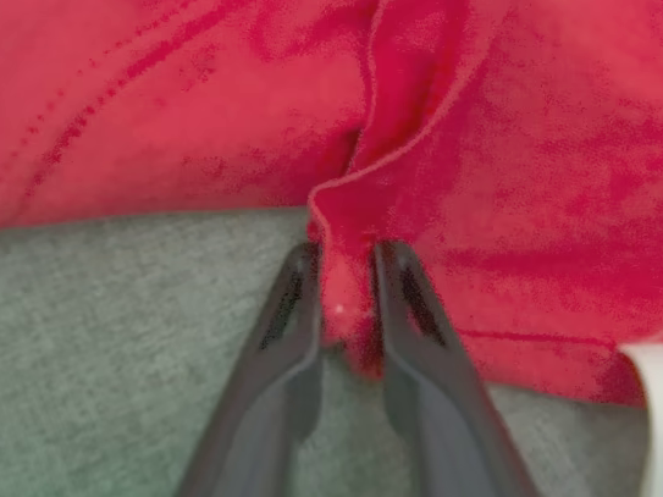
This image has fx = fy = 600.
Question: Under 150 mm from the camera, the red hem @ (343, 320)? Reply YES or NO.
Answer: YES

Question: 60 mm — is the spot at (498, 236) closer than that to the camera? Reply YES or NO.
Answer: NO

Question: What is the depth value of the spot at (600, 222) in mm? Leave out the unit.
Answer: 93

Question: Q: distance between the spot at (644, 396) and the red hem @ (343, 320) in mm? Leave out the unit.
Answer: 47

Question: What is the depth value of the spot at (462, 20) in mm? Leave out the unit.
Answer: 95

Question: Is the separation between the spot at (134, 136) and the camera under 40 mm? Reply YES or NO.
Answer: NO

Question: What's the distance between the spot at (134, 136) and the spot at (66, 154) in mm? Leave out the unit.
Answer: 10

